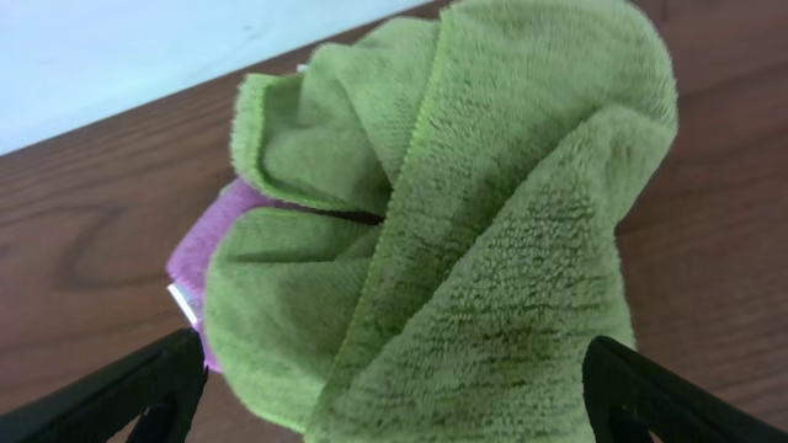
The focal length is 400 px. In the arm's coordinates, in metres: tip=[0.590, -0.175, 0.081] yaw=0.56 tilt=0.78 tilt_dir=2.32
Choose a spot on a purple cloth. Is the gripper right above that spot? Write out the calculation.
Purple cloth: pixel (239, 198)
Where the gripper would land: (399, 365)
Offset right in the image ≈ -0.062 m
Offset up in the image ≈ 0.058 m
Image right, in the arm's axes = (cos(yaw), sin(yaw)) = (cos(0.56), sin(0.56)) = (0.847, 0.531)
Image up, in the arm's axes = (-sin(yaw), cos(yaw)) = (-0.531, 0.847)
Move = offset right · image right + offset up · image up = -0.062 · (0.847, 0.531) + 0.058 · (-0.531, 0.847) = (-0.083, 0.016) m
Target = tip + move = (0.590, -0.175) + (-0.083, 0.016) = (0.507, -0.159) m
Distance to move = √((-0.083)² + 0.016²) = 0.085 m
Lined up (within 0.02 m)? 0.085 ≥ 0.02, so no
